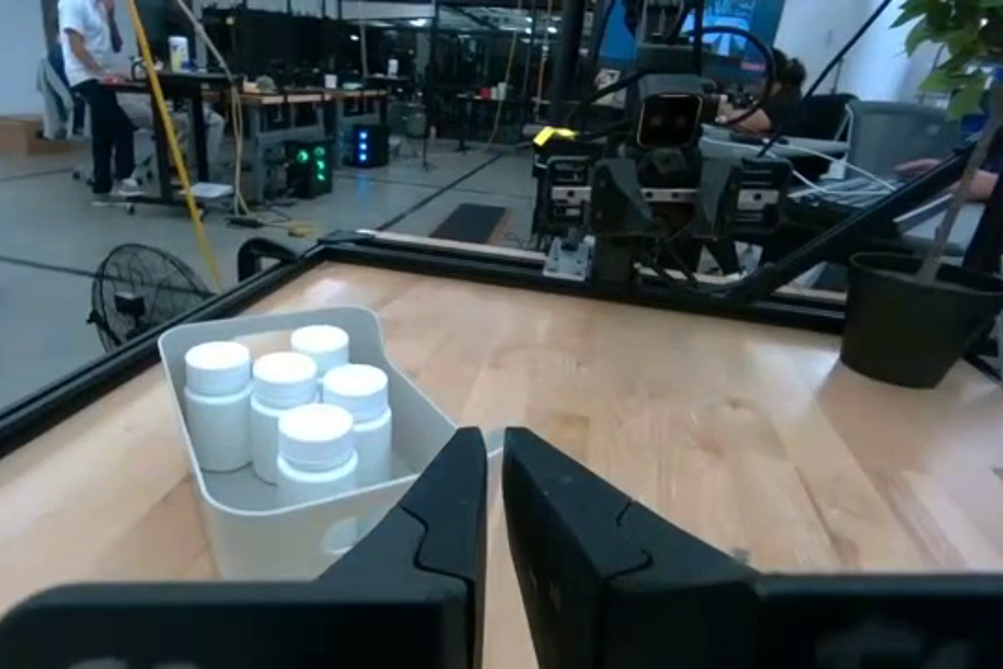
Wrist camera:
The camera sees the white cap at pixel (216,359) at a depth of 35cm.
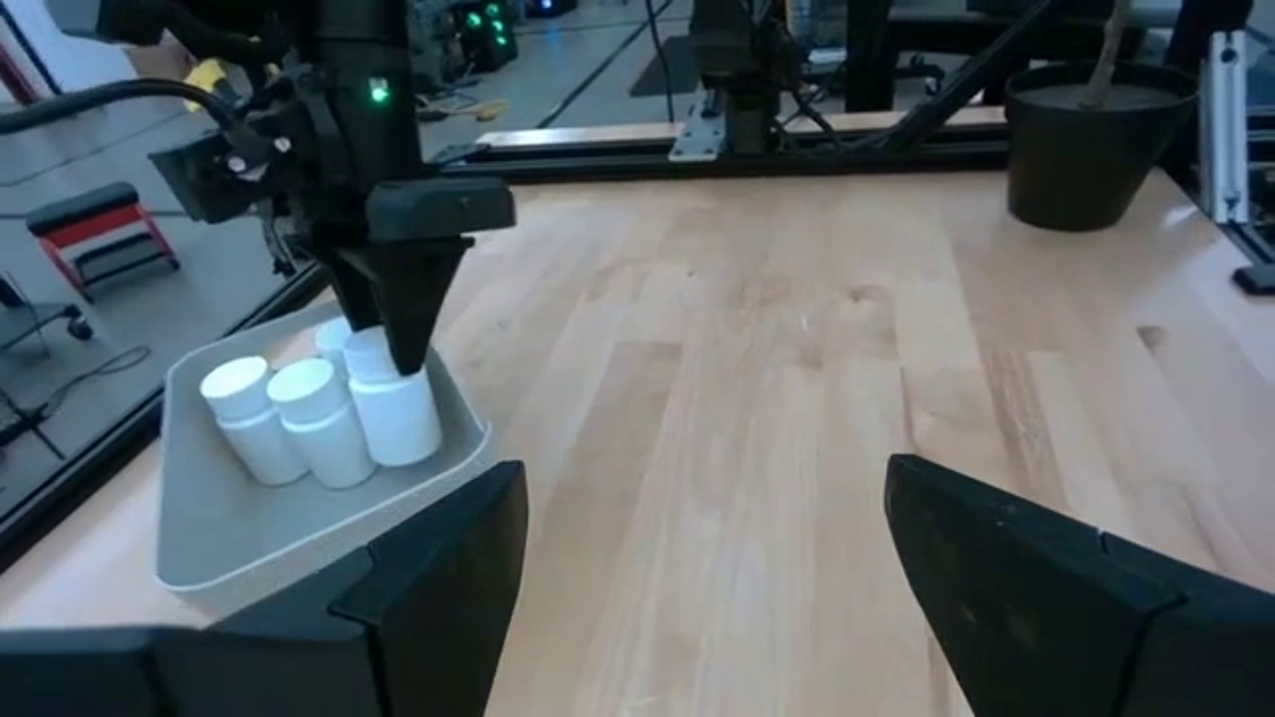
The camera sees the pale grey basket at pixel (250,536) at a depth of 35cm.
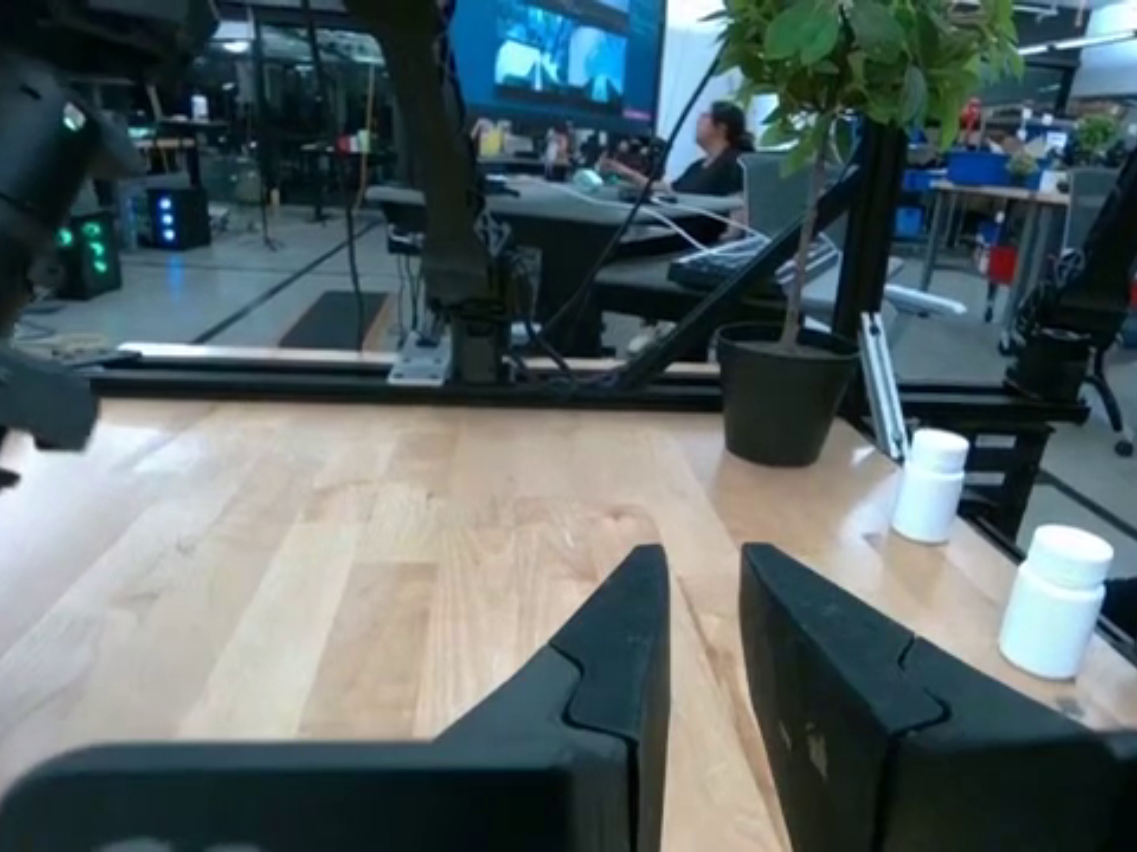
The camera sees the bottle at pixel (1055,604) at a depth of 38cm.
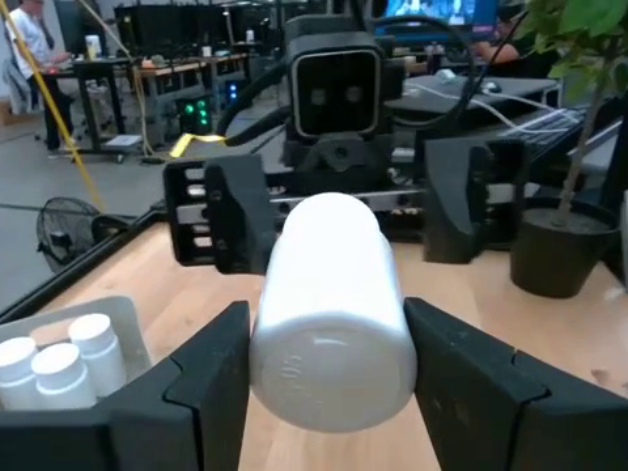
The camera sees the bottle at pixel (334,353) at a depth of 9cm.
